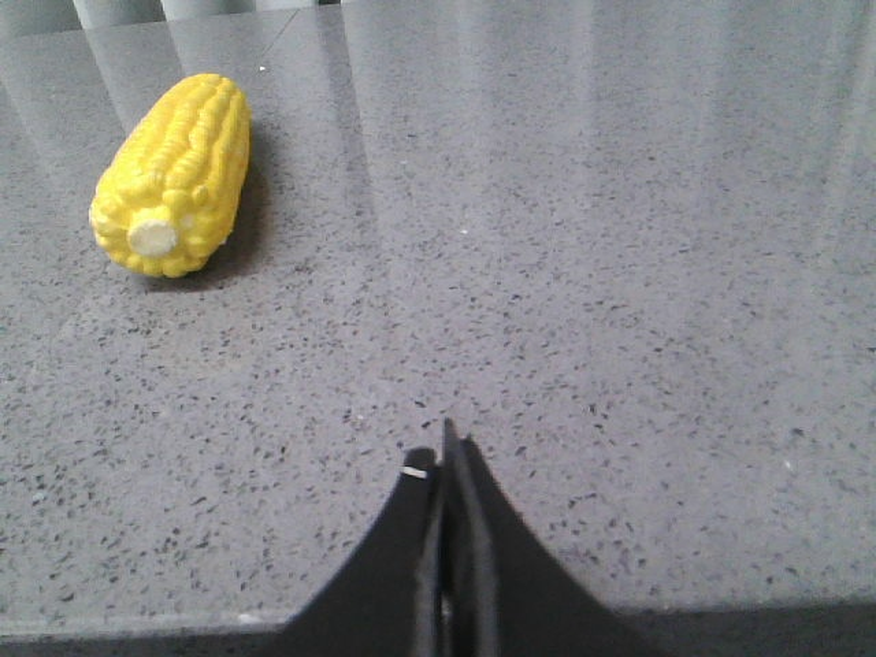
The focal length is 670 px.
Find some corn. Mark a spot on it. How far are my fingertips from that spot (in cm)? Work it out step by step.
Where the fingertips would meet: at (450, 497), depth: about 11.7 cm
Corn: at (166, 201), depth: about 23.9 cm
Forward = object depth - fingertip depth = 23.9 - 11.7 = 12.2 cm
Right of the fingertips: about -9.7 cm
Down from the fingertips: about -7.1 cm
Straight-line distance = sqrt(forward^2 + right^2 + down^2) = sqrt(12.2^2 + (-9.7)^2 + (-7.1)^2) = 17.1 cm
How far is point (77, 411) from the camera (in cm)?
20.8
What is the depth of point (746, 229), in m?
0.253
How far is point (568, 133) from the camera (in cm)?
34.6
